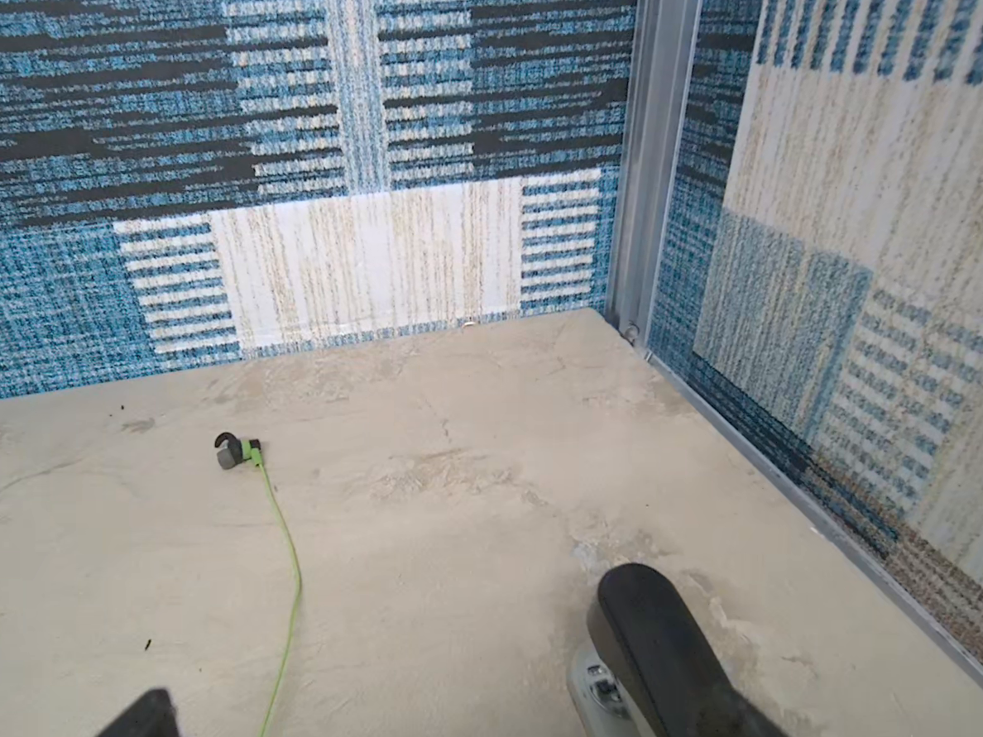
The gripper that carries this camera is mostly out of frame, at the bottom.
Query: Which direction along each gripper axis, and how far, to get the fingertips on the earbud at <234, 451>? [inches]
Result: 5.1 to the left, 3.5 down, 9.4 forward
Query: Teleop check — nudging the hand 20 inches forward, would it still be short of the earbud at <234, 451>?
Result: No
